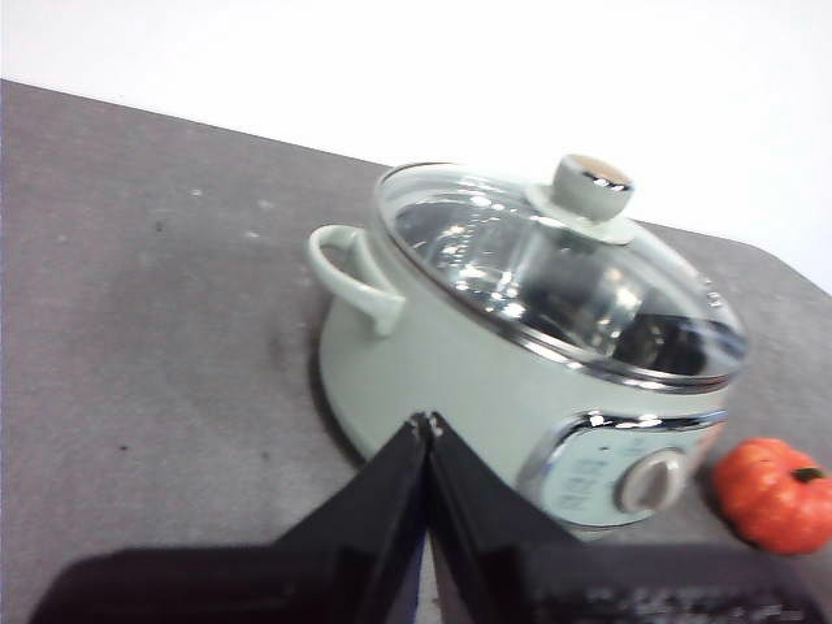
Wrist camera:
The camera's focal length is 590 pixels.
Could you tell me the side and height adjustment to line the gripper up with the pumpkin?
A: right 238 millimeters and up 185 millimeters
B: left 238 millimeters and up 185 millimeters
C: right 238 millimeters and down 185 millimeters
D: left 238 millimeters and down 185 millimeters
Answer: C
How far is the pumpkin in front of your fingers, counting only the direction they point?
A: 223 millimeters
B: 446 millimeters
Answer: A
